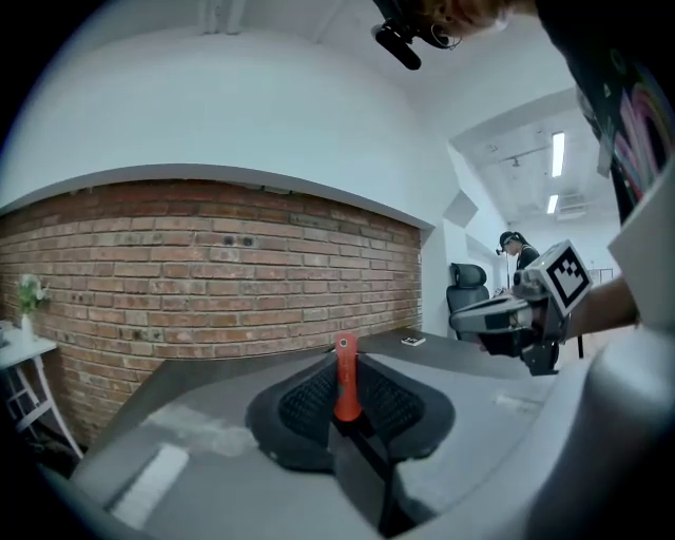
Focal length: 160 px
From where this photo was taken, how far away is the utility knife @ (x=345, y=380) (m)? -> The camera sees the utility knife @ (x=345, y=380) at a depth of 0.102m.
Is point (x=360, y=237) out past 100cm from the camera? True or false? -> False
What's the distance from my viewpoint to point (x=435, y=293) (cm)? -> The camera is separated from point (x=435, y=293) by 93.0cm.
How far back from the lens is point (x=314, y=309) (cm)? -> From the viewpoint of this photo, point (x=314, y=309) is 65.4cm away.
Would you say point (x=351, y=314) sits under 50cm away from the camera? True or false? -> False
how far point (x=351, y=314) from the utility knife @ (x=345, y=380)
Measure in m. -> The 3D distance between point (x=351, y=314) and the utility knife @ (x=345, y=380) comes to 0.654m.
